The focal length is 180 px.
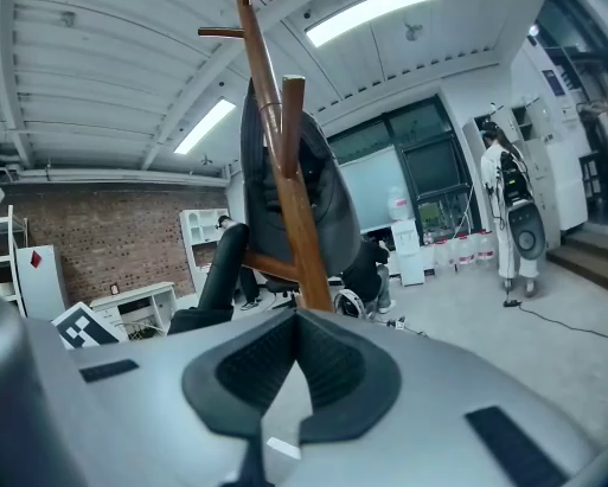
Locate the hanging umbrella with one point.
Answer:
(326,199)

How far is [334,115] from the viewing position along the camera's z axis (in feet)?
6.741

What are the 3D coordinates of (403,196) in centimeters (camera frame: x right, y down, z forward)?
(116.5, -52.9, 187.7)

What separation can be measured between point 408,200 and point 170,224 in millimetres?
3587

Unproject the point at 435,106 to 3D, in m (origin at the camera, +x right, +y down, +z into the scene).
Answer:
(1.845, -1.821, 1.694)

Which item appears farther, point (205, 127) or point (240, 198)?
point (240, 198)

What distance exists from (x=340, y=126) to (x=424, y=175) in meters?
1.369

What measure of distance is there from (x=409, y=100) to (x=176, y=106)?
9.287 feet

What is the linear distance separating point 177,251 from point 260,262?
3074 millimetres

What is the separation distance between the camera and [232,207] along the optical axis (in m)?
3.241

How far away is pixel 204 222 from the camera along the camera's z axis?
2.747 meters

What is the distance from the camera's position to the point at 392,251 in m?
2.178

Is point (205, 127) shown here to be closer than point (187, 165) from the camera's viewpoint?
Yes

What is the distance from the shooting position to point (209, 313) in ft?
0.427

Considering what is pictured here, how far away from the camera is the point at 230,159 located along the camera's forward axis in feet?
9.349

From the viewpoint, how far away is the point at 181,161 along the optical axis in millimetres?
2389

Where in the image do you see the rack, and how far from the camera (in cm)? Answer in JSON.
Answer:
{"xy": [299, 230], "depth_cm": 16.4}

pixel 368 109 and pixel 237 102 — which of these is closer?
pixel 237 102

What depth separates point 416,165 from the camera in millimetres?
2027
